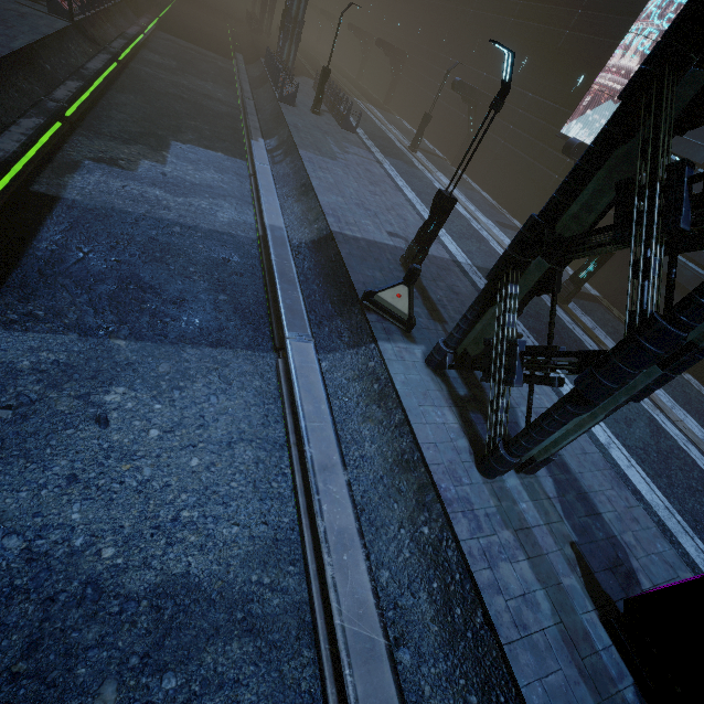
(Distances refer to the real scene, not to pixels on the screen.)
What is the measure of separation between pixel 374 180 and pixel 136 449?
52.2 feet

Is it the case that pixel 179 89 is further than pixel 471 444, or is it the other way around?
pixel 179 89

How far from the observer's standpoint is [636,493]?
773 centimetres

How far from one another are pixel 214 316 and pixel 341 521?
5.49 meters

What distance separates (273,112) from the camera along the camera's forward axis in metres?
21.2

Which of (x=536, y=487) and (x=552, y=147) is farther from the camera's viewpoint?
(x=552, y=147)

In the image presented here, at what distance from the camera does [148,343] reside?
7.10m

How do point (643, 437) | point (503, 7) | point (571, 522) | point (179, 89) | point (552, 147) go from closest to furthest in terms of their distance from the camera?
1. point (571, 522)
2. point (643, 437)
3. point (179, 89)
4. point (552, 147)
5. point (503, 7)

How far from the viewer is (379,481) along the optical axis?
6453 mm

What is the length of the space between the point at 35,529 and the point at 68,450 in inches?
43.5

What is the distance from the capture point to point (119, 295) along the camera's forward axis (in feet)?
25.3

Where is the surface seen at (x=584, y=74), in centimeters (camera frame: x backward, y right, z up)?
(-1947, 1280, 1530)

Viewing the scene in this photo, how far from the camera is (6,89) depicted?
1112 cm

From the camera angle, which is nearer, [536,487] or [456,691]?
[456,691]

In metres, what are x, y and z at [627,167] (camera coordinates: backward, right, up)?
(-5.44, 4.24, 2.85)

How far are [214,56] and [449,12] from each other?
20607mm

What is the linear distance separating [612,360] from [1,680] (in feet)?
25.4

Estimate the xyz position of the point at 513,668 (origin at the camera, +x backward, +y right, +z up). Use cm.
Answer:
(-441, 202, -395)

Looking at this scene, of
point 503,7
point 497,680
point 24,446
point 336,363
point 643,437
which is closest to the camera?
point 497,680

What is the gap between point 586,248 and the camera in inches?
242

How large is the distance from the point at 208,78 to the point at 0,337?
2506 centimetres

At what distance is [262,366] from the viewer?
7769 millimetres

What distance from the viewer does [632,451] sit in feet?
29.0
